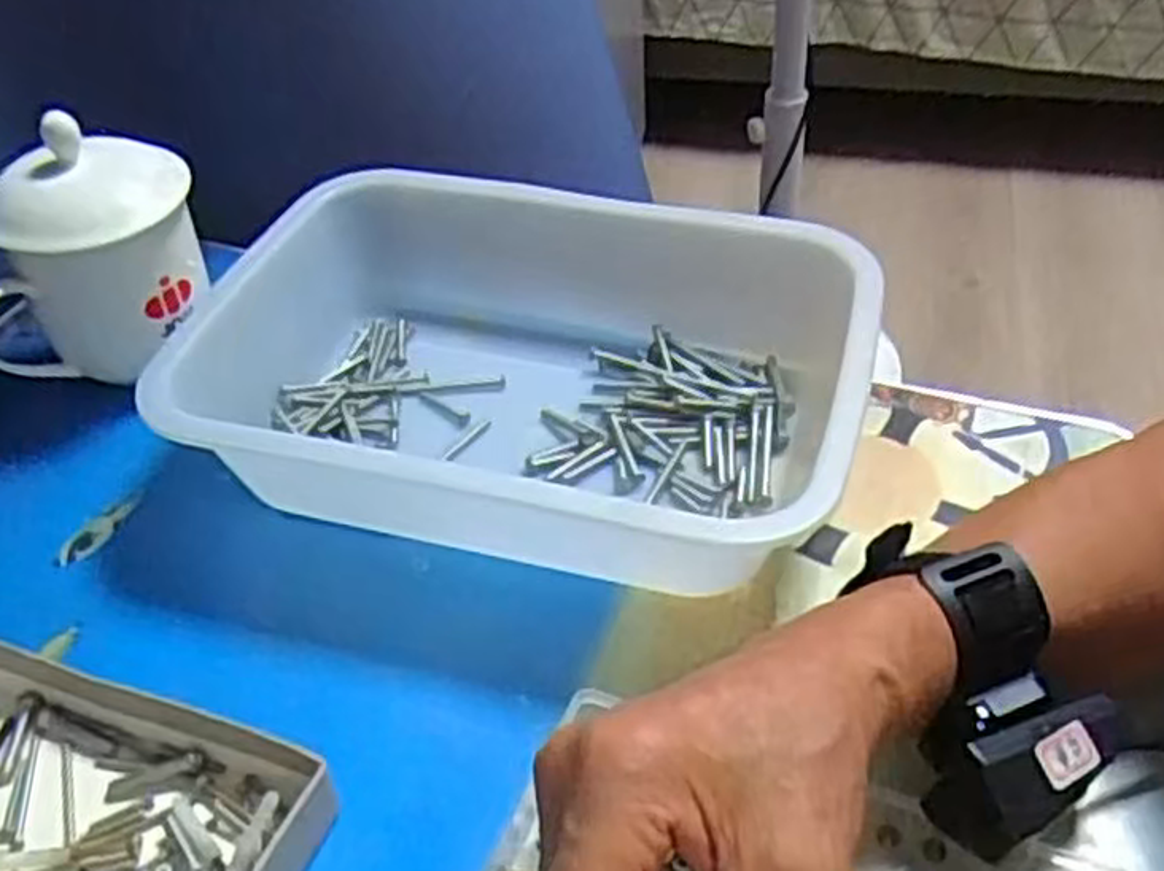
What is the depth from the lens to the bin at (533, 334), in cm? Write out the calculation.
Opposite edges: (159, 348), (849, 472)
True span across the view ≈ 31.3 cm
Apparent span = √((849 − 159)² + (472 − 348)²) = 701 px
Focal length ≈ 1110 px
Distance from the camera = focal length × true span / apparent span = 1110 × 31.3 / 701 = 49.6 cm
